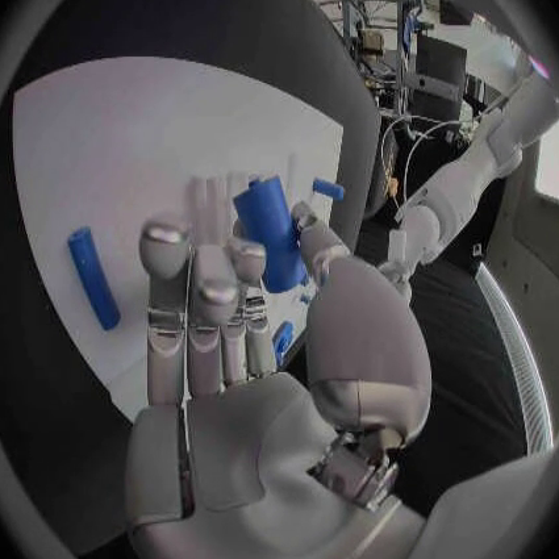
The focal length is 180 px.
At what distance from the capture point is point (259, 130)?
0.449 feet

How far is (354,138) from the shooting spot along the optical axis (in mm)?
327

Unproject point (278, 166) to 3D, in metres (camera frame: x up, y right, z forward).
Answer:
(0.095, -0.001, 0.171)

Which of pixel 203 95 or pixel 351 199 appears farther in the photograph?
pixel 351 199

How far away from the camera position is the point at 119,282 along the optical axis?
0.09 metres

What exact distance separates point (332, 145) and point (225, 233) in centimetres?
22.1

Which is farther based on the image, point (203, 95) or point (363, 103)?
point (363, 103)

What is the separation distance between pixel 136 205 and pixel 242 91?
0.10 metres

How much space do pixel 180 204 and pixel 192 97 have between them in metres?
0.06

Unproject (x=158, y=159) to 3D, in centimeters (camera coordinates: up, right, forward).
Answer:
(5.9, -7.4, 8.4)

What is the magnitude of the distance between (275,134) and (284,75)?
2.11 inches

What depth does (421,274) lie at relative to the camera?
1.59 metres

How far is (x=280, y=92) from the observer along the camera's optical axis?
13.6 cm

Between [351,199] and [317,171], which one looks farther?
[351,199]

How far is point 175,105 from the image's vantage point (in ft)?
0.26

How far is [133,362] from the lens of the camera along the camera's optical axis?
11.1 centimetres

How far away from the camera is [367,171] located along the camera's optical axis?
510mm
